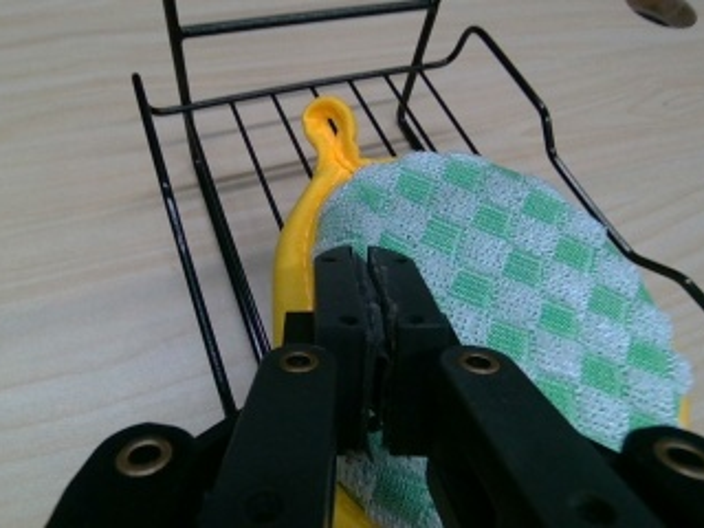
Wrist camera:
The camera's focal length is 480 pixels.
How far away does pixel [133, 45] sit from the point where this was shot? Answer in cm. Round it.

Pixel [133, 45] sits about 25 cm away.

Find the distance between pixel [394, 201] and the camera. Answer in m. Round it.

I'd say 0.14 m.

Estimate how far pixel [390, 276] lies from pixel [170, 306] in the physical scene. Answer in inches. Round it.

Roughly 4 in.

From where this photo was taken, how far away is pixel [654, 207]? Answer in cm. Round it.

Approximately 25 cm.

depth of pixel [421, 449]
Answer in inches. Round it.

That's 3 in.

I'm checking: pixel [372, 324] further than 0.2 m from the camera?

no

